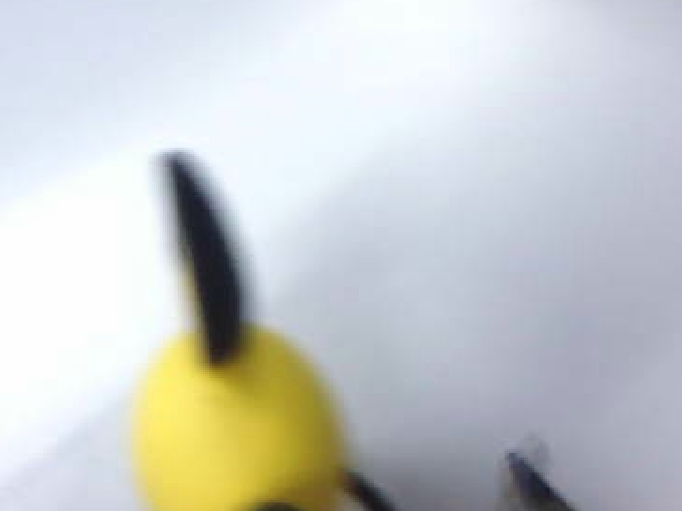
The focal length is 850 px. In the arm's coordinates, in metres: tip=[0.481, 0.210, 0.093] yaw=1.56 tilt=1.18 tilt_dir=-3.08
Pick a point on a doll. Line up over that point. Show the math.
Doll: pixel (233, 440)
Going straight down, the gripper lands at: (230, 499)
Gap right in the image ≈ 0.001 m
Gap up in the image ≈ 0.007 m
Image right, in the arm's axes = (cos(yaw), sin(yaw)) = (cos(1.56), sin(1.56)) = (0.011, 1.000)
Image up, in the arm's axes = (-sin(yaw), cos(yaw)) = (-1.000, 0.011)
Move = gap right × image right + gap up × image up = 0.001 × (0.011, 1.000) + 0.007 × (-1.000, 0.011) = (-0.007, 0.001) m
New position = tip + move = (0.481, 0.210) + (-0.007, 0.001) = (0.474, 0.211) m
Distance to move = √((-0.007)² + 0.001²) = 0.007 m
Lined up before the move (within 0.02 m)? 0.007 < 0.02, so yes
